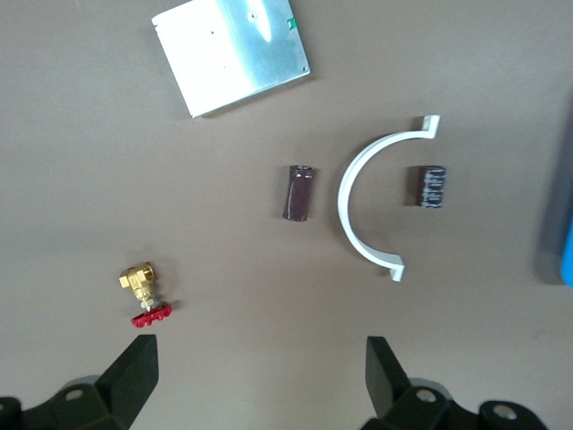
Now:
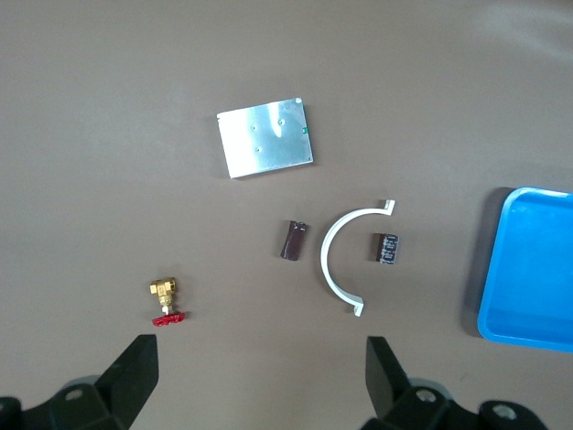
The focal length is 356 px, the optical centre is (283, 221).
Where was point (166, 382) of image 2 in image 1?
[168, 383]
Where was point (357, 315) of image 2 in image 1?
[395, 279]
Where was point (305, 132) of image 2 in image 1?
[292, 26]
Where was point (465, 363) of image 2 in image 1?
[541, 319]
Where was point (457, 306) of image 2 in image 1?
[530, 249]
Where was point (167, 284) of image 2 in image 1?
[141, 273]
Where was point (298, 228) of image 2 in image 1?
[302, 175]
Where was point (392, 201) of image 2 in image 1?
[434, 117]
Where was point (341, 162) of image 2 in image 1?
[353, 68]
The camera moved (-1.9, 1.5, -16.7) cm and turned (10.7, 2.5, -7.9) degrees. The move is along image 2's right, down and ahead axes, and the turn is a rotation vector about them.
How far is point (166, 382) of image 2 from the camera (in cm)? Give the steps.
Same point in image 1: (168, 383)
Lens distortion: small
Without the rotation = (168, 383) rotated by (-10.7, -2.5, 7.9) degrees = (108, 454)
Disparity in y = 454 - 382 = 72 px
Pixels from centre = 454 - 221 = 233 px
Depth = (focal length * move down - pixels from centre * move ahead) / disparity = (356 * 1.5 - 233 * (-16.7)) / 72 = (534 - (-3891.1)) / 72 = 4425.1 / 72 = 61.5 cm
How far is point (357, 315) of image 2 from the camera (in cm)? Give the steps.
Same point in image 1: (395, 279)
Lens distortion: small
Without the rotation = (395, 279) rotated by (-10.7, -2.5, 7.9) degrees = (370, 364)
Disparity in y = 364 - 315 = 49 px
Pixels from centre = 364 - 221 = 143 px
Depth = (focal length * move down - pixels from centre * move ahead) / disparity = (356 * 1.5 - 143 * (-16.7)) / 49 = (534 - (-2388.1)) / 49 = 2922.1 / 49 = 59.6 cm
